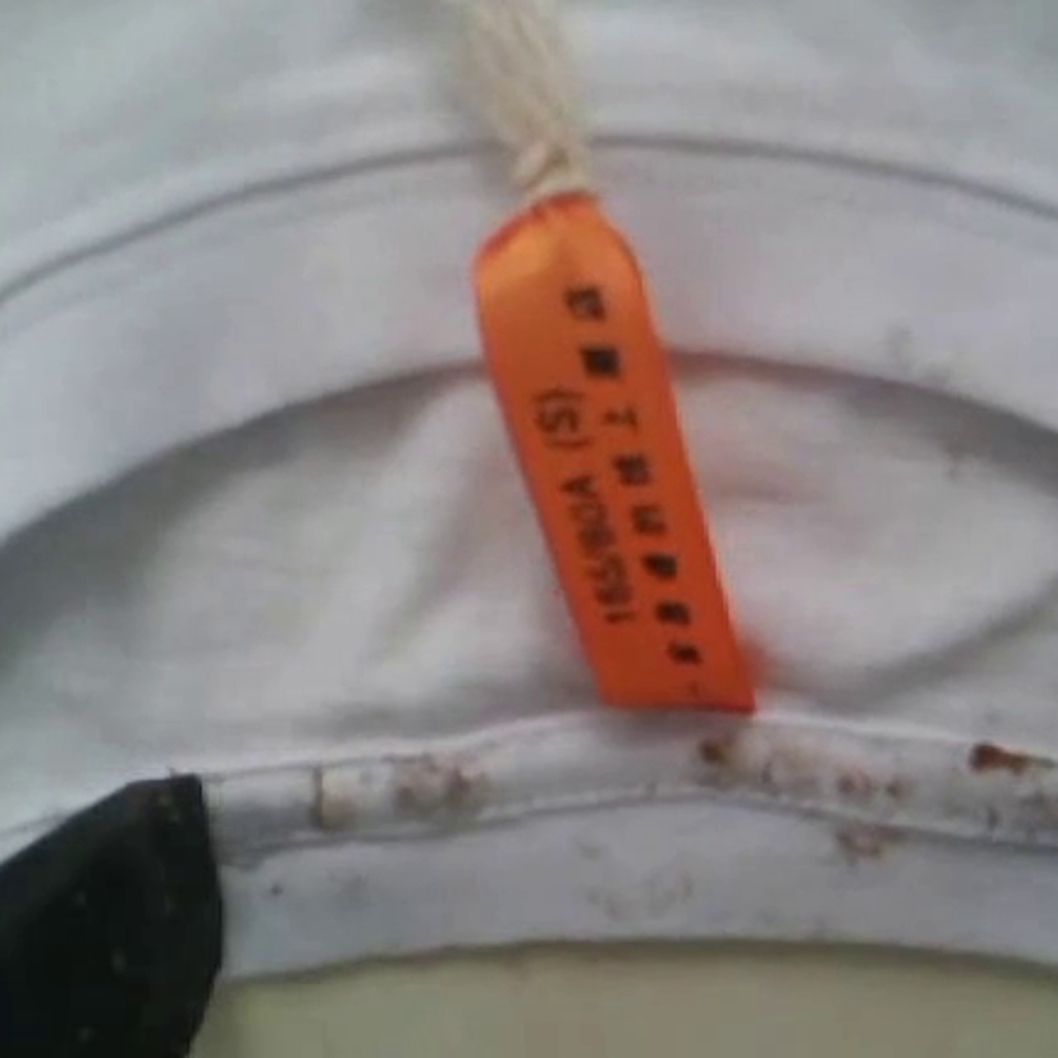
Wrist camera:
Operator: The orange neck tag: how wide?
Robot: 1.3 cm.
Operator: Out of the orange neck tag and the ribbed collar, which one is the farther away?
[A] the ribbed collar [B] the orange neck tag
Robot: A
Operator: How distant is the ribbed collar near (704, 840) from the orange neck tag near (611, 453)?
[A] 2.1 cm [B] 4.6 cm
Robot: B
